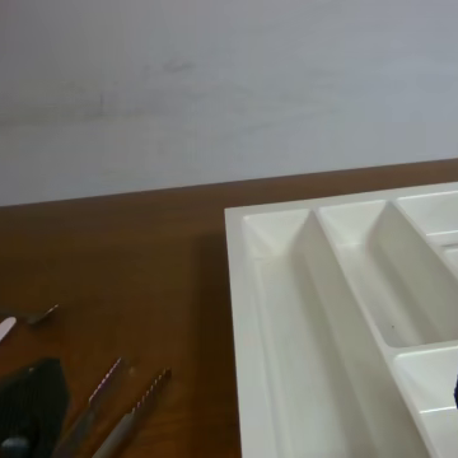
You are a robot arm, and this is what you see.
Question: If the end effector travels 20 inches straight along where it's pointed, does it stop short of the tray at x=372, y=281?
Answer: No

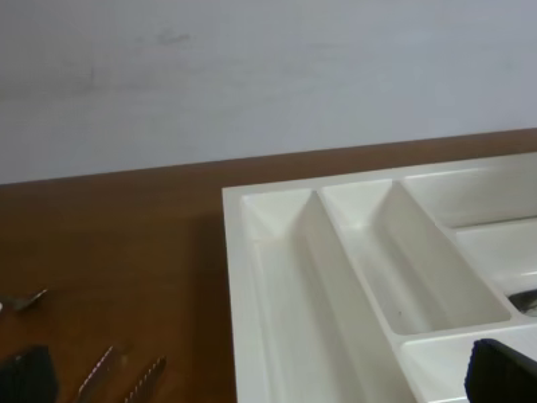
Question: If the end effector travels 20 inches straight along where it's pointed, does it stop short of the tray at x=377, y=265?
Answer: No

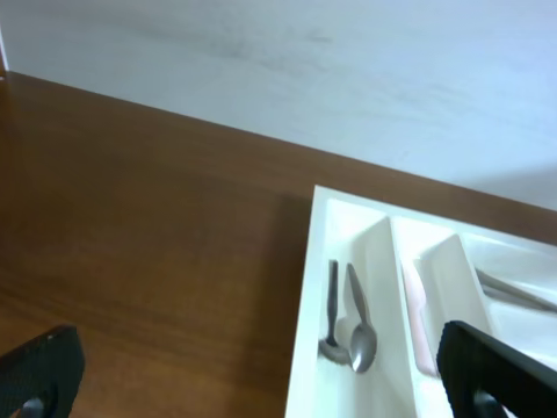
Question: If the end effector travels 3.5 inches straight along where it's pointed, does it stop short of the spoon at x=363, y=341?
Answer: Yes

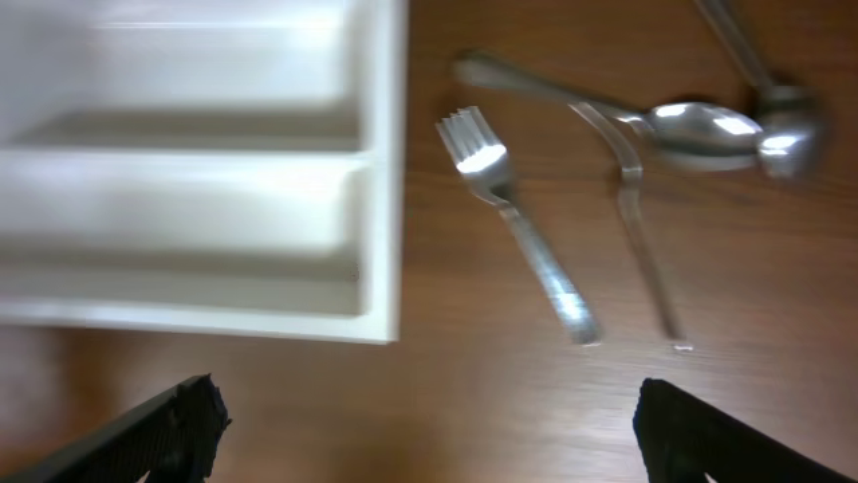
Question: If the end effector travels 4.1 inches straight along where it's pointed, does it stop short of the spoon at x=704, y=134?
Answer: Yes

